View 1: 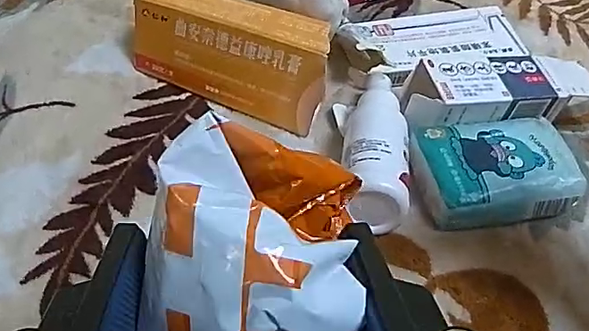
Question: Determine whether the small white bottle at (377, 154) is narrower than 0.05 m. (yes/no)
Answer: yes

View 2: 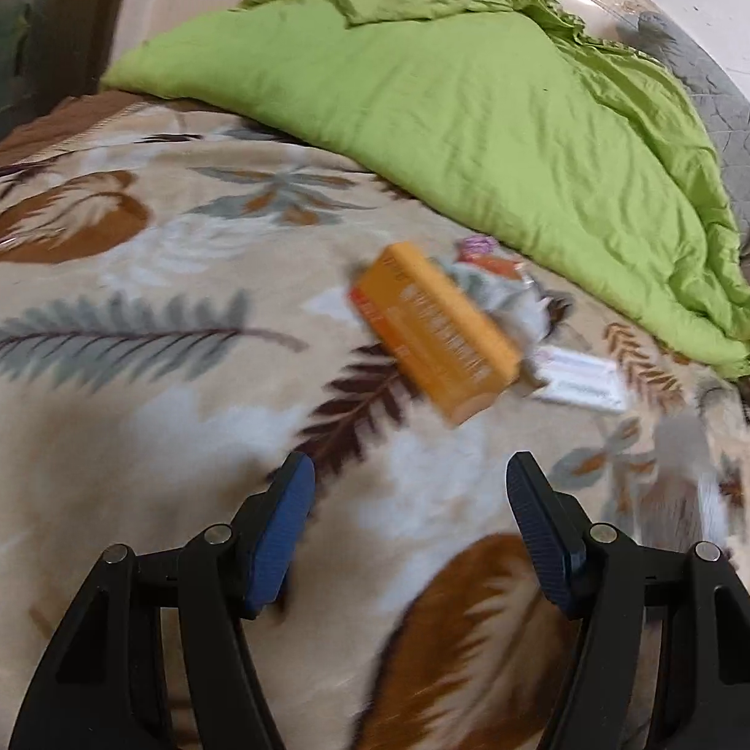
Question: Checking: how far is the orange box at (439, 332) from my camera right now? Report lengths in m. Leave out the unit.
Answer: 0.209

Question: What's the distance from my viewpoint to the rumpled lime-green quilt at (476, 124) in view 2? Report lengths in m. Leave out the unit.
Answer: 0.385

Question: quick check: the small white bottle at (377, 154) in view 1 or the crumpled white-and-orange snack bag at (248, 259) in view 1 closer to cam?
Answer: crumpled white-and-orange snack bag

